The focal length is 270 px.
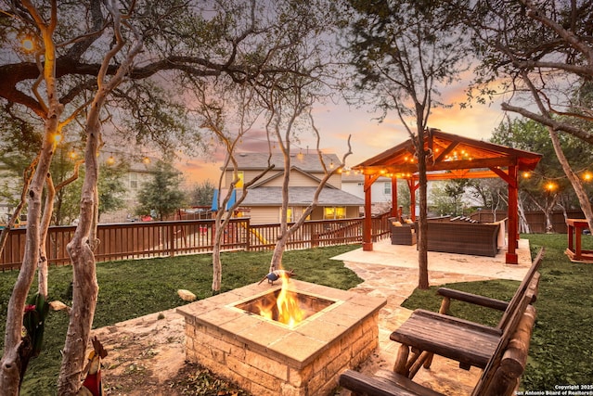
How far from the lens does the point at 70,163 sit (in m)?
11.6

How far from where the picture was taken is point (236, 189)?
66.0ft

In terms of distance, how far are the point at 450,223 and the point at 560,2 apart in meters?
6.47

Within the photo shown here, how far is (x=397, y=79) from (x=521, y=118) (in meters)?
15.6

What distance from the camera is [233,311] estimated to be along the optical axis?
325cm

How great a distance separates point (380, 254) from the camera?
9715 mm

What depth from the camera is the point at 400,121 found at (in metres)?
7.44

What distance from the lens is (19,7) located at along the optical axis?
4361 millimetres

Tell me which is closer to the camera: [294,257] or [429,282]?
[429,282]

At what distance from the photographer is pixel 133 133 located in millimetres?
7764

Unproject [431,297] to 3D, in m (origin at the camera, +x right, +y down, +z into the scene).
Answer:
(2.65, 1.94, 5.31)

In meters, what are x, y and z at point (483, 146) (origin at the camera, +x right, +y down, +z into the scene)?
(6.04, -1.65, 8.77)

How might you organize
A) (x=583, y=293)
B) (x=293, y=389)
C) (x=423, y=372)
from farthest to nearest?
1. (x=583, y=293)
2. (x=423, y=372)
3. (x=293, y=389)

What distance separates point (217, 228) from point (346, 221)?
8009mm

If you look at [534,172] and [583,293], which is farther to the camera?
[534,172]

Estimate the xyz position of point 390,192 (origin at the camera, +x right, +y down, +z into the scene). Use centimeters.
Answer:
(1204, -72, 3486)

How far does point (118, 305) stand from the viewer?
16.6 ft

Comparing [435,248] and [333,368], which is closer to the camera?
[333,368]

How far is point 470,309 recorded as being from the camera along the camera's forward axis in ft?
15.3

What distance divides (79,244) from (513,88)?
30.9 feet

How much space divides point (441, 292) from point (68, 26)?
8126 mm

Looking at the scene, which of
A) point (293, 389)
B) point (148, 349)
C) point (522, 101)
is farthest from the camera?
point (522, 101)

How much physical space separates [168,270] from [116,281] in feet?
4.30
